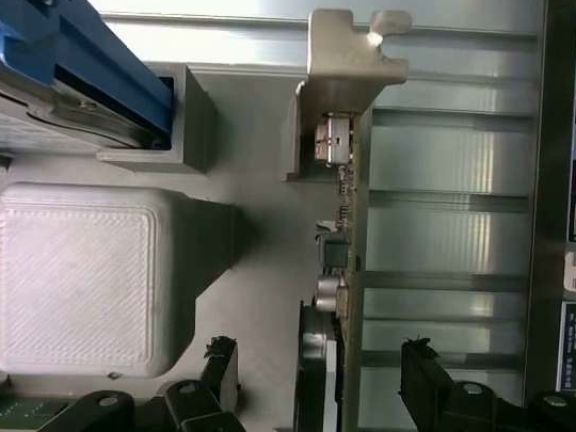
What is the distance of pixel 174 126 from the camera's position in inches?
6.28

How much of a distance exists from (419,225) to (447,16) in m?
0.102

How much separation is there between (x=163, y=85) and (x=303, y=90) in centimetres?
7.9

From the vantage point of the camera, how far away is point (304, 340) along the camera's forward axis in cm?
13.1

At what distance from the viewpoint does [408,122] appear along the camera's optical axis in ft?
0.668

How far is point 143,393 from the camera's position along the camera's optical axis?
0.656ft

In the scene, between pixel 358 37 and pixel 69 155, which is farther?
pixel 69 155

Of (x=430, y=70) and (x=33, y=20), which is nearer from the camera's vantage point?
(x=33, y=20)

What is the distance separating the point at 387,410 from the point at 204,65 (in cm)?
19.3

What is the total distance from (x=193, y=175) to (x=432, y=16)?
5.43 inches

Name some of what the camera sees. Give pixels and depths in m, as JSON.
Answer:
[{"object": "silver bracket", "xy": [352, 60], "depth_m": 0.080}, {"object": "gpu", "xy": [345, 260], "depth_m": 0.125}]

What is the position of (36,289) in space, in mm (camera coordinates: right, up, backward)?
(-36, -10, -60)

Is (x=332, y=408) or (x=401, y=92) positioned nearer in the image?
(x=332, y=408)

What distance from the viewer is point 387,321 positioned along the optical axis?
20.6 centimetres

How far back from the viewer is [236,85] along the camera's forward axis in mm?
199

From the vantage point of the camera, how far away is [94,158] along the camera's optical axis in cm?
19.9

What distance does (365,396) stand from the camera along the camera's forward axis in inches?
8.16

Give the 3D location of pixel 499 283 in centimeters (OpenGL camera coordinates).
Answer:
(10.5, -3.3, -20.3)
